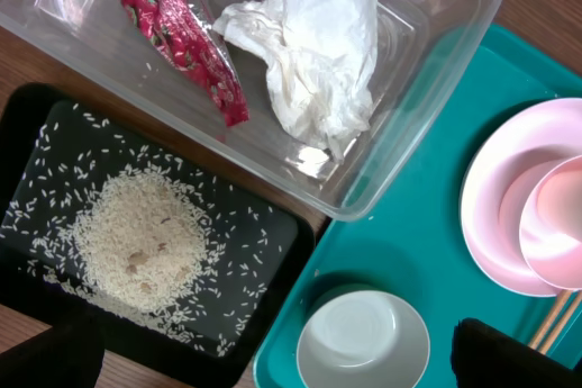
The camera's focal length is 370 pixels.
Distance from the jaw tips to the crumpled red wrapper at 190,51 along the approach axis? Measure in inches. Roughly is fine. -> around 9in
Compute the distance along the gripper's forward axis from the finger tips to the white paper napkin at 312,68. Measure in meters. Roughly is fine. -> around 0.24m
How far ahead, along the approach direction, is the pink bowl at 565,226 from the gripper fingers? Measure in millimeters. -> around 205mm
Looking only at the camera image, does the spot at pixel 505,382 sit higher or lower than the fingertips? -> lower
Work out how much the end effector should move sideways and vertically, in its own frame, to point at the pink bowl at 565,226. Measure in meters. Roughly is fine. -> 0.25m to the right / 0.09m down
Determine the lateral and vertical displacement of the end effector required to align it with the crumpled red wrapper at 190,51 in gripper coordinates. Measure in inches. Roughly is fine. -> 3in to the left / 2in up
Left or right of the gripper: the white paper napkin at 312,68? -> right
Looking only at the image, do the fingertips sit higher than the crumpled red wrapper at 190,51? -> no
